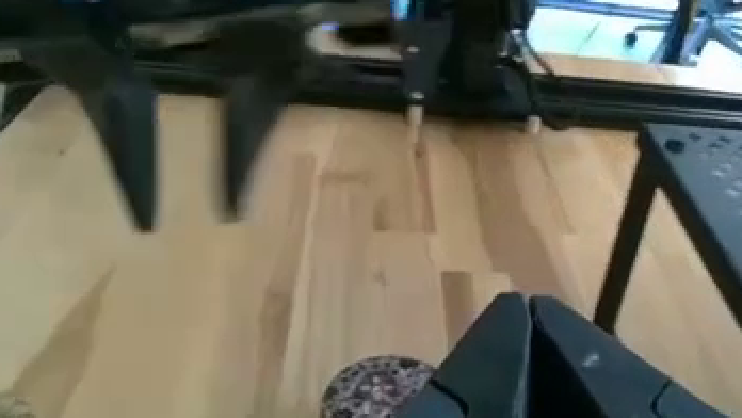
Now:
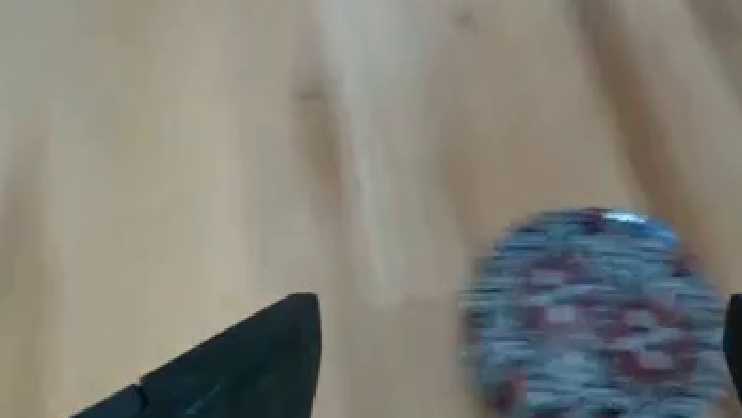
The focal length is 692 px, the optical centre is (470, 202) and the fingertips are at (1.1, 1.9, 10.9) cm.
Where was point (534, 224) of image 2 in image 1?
[380, 358]
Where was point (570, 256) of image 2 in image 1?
[390, 374]
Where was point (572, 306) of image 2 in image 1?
[383, 393]
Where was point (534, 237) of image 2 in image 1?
[377, 363]
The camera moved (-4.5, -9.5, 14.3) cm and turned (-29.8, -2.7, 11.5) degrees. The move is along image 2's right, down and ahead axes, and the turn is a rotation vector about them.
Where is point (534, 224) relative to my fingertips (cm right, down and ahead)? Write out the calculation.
In image 1: (380, 358)
Lens distortion: small
Corrected for the turn = (380, 358) rotated by (29.8, 2.7, -11.5) degrees = (409, 4)
Disparity in y = 4 - 224 = -220 px
Pixels from centre = 4 - 202 = -198 px
Depth = (focal length * move down - pixels from centre * move ahead) / disparity = (692 * (-9.5) - (-198) * 14.3) / (-220) = (-6574 - (-2831.4)) / (-220) = -3742.6 / (-220) = 17.0 cm
Right of the camera = (x - centre x) * depth / focal length = (534 - 470) * 17.0 / 692 = 1.6 cm
Down from the camera = (y - centre y) * depth / focal length = (224 - 202) * 17.0 / 692 = 0.5 cm
Offset = (right, down, depth) - fingertips = (1.6, 0.5, 17.0) - (1.1, 1.9, 10.9) = (0.5, -1.4, 6.1) cm
Between the fingers? no
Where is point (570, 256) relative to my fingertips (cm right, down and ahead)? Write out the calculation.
In image 1: (390, 374)
Lens distortion: small
Corrected for the turn = (390, 374) rotated by (29.8, 2.7, -11.5) degrees = (422, 18)
Disparity in y = 18 - 256 = -238 px
Pixels from centre = 18 - 202 = -184 px
Depth = (focal length * move down - pixels from centre * move ahead) / disparity = (692 * (-9.5) - (-184) * 14.3) / (-238) = (-6574 - (-2631.2)) / (-238) = -3942.8 / (-238) = 16.6 cm
Right of the camera = (x - centre x) * depth / focal length = (570 - 470) * 16.6 / 692 = 2.4 cm
Down from the camera = (y - centre y) * depth / focal length = (256 - 202) * 16.6 / 692 = 1.3 cm
Offset = (right, down, depth) - fingertips = (2.4, 1.3, 16.6) - (1.1, 1.9, 10.9) = (1.3, -0.6, 5.7) cm
Between the fingers? no
